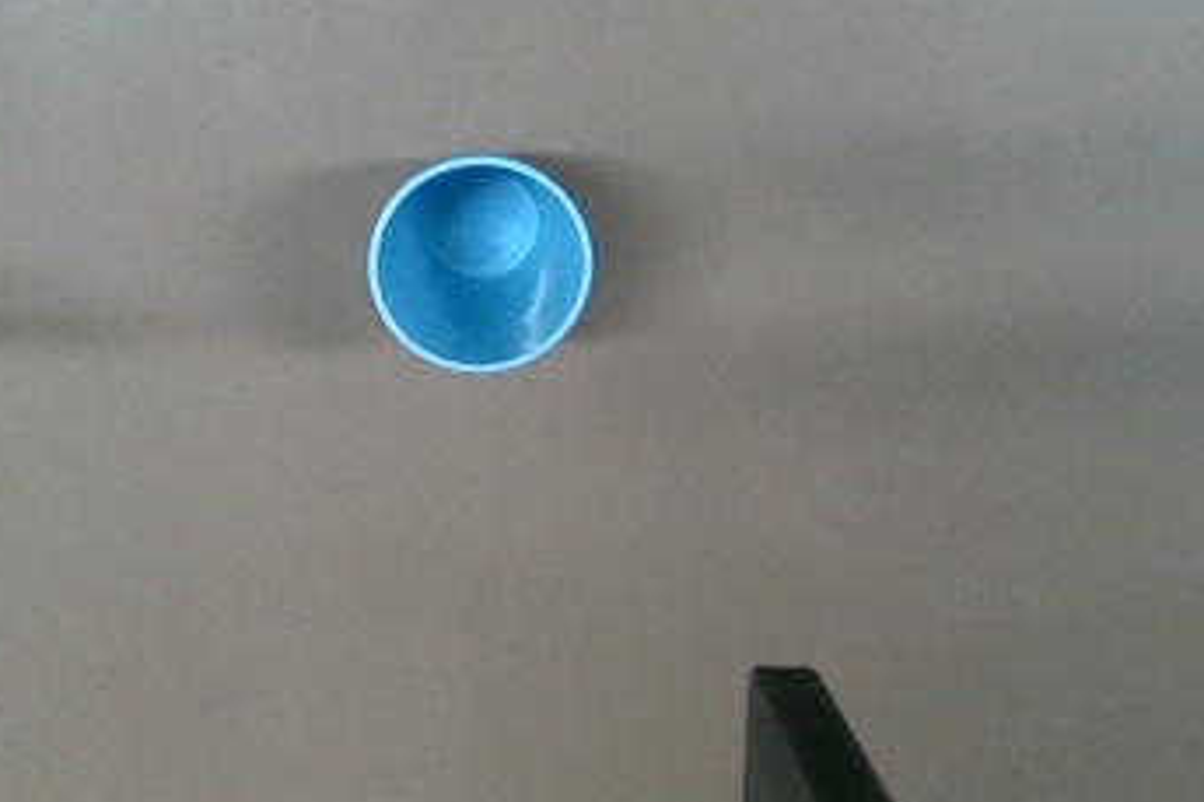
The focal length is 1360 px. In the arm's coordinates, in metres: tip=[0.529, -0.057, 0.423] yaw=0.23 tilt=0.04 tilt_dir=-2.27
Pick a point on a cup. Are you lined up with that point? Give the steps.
Cup: at (481, 260)
Going straight down, the gripper lands at: (447, 259)
Gap right in the picture ≈ 0.015 m
Gap up in the picture ≈ 0.000 m
Picture right, in the arm's axes = (cos(yaw), sin(yaw)) = (cos(0.23), sin(0.23)) = (0.974, 0.228)
Picture up, in the arm's axes = (-sin(yaw), cos(yaw)) = (-0.228, 0.974)
Move = gap right × picture right + gap up × picture up = 0.015 × (0.974, 0.228) + 0.000 × (-0.228, 0.974) = (0.015, 0.003) m
Target = tip + move = (0.529, -0.057) + (0.015, 0.003) = (0.544, -0.054) m
Length of the move = √(0.015² + 0.003²) = 0.015 m
Lined up (within 0.02 m)? 0.015 < 0.02, so yes
